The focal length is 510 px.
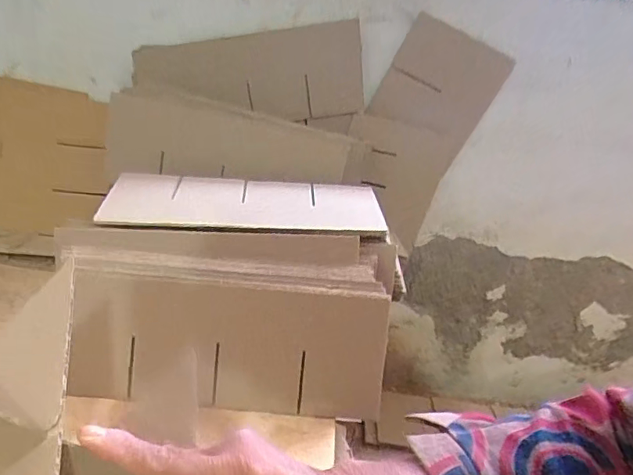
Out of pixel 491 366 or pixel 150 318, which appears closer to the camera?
pixel 150 318

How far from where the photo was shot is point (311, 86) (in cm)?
79.1

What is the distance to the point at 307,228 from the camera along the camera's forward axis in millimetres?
608

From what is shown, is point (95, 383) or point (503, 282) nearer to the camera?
point (95, 383)

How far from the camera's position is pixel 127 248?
56.7 cm

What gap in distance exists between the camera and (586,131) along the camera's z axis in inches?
34.46

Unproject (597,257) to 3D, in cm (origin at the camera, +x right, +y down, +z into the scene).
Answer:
(50.1, 3.6, 96.2)

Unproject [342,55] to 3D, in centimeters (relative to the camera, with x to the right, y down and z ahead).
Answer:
(3.8, -27.7, 79.5)

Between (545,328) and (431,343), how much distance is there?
215 millimetres

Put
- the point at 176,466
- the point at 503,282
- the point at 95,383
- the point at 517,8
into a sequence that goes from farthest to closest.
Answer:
the point at 503,282 > the point at 517,8 > the point at 95,383 > the point at 176,466

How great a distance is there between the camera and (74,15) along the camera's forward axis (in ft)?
2.716

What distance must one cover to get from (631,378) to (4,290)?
118.0cm

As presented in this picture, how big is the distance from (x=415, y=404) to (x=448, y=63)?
67.2cm

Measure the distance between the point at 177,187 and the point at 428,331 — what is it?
619mm

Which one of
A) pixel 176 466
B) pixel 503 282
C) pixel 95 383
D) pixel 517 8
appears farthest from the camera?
pixel 503 282

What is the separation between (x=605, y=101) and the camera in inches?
33.58

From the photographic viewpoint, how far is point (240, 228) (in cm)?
59.7

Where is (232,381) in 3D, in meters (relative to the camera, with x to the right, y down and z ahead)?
(-0.090, 0.154, 0.537)

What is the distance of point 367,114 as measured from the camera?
0.838 metres

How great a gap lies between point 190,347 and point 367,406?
199mm

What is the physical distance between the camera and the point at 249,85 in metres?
0.814

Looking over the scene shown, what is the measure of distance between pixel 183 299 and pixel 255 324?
8.0cm

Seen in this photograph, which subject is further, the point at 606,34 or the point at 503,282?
the point at 503,282
